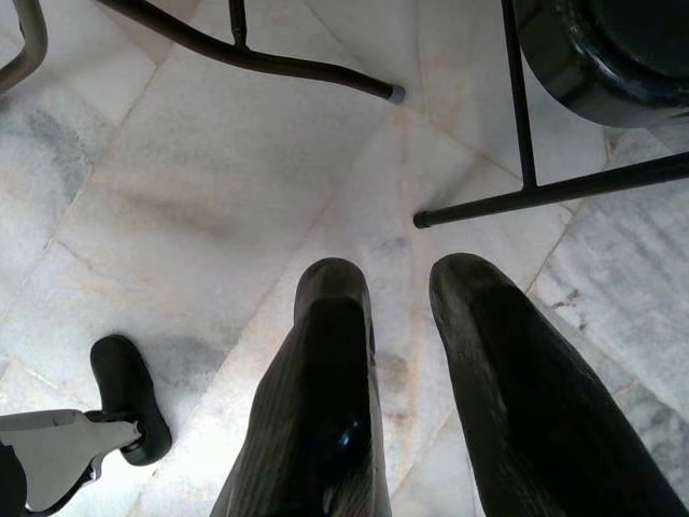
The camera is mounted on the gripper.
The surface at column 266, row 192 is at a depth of 0.652 m.
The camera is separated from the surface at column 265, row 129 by 0.650 m.
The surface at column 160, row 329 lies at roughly 0.651 m from the camera.
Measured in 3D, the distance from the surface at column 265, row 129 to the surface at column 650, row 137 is 0.596 m.
